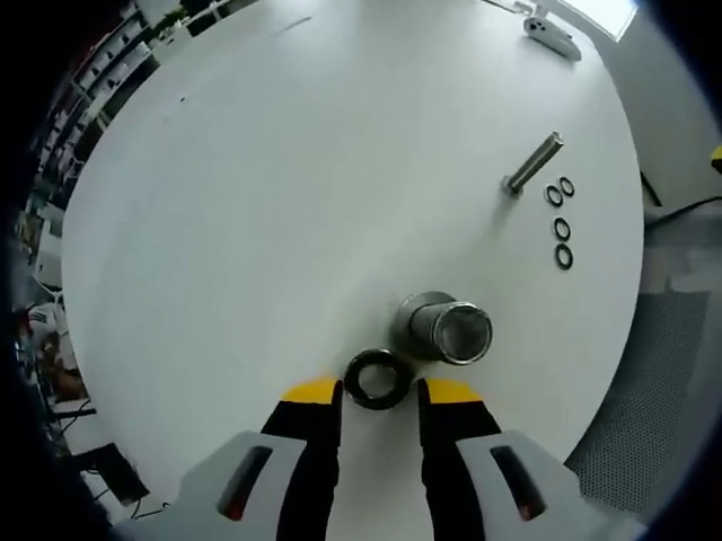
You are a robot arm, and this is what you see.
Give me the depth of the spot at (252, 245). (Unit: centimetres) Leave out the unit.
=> 14.0
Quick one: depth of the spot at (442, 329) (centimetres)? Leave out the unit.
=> 6.4
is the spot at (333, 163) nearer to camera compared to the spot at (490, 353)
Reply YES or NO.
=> NO
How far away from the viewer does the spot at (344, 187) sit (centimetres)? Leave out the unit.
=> 14.4
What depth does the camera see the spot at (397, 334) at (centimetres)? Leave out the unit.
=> 12.9
